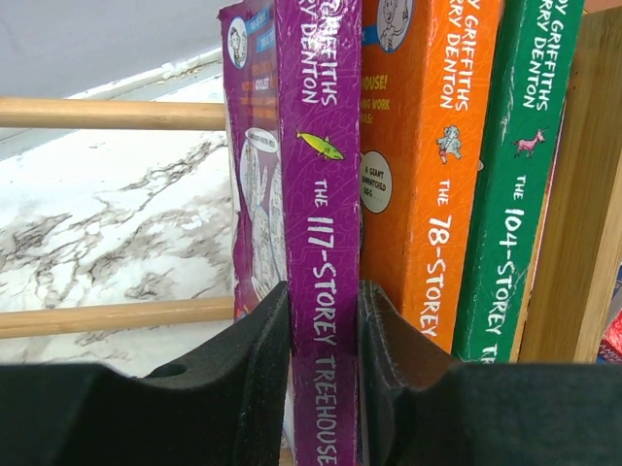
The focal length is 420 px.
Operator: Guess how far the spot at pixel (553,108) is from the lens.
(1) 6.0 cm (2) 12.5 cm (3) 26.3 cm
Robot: 2
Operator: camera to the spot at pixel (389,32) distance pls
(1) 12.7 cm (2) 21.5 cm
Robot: 1
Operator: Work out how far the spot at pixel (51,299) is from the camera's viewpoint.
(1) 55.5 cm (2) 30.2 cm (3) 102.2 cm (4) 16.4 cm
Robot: 2
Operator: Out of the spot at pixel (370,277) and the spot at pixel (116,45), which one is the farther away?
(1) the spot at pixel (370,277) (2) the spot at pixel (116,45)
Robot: 2
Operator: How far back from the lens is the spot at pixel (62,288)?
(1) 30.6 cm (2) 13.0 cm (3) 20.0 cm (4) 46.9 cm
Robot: 1
